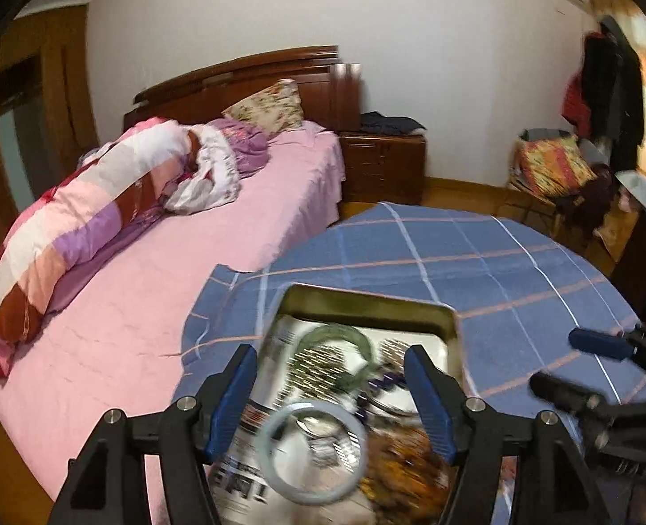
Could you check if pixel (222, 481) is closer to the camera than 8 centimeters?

nope

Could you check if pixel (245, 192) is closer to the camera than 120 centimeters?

yep

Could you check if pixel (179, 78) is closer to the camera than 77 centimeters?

nope

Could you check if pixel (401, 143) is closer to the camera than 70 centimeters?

nope

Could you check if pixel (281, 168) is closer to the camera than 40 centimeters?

nope

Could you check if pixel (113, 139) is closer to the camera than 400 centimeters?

yep

